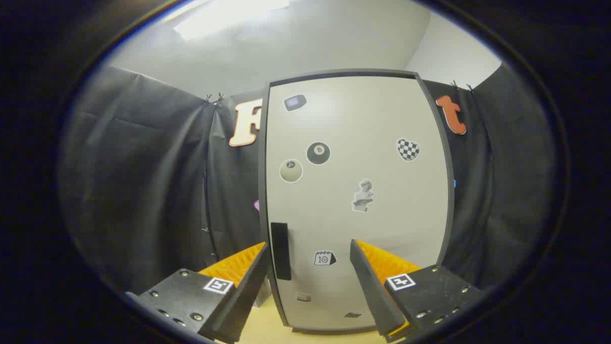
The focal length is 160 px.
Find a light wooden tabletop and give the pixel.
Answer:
[267, 332]

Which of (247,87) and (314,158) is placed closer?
(314,158)

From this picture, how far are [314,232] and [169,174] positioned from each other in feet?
2.505

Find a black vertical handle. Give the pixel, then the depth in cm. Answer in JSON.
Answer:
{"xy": [280, 250], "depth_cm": 25.5}

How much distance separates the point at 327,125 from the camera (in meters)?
0.291

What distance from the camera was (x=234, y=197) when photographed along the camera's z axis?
2.567ft

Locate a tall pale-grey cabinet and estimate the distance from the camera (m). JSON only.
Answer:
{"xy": [357, 192], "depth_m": 0.262}

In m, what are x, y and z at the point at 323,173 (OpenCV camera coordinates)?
(0.031, 0.003, 0.280)

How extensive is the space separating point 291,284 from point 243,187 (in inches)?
23.88

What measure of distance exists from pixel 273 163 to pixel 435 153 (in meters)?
0.311

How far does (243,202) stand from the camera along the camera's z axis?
0.762 meters

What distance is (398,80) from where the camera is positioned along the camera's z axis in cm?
26.8

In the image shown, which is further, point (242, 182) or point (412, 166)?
point (242, 182)

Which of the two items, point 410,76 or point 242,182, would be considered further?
point 242,182

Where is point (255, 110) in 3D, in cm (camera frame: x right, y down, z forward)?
(-27.8, -39.3, 83.2)

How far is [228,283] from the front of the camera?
2.45 inches

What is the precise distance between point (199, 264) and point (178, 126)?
0.877 metres

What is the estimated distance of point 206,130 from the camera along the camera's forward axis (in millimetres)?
850

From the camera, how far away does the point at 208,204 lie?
818 mm

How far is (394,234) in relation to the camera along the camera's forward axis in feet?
0.771
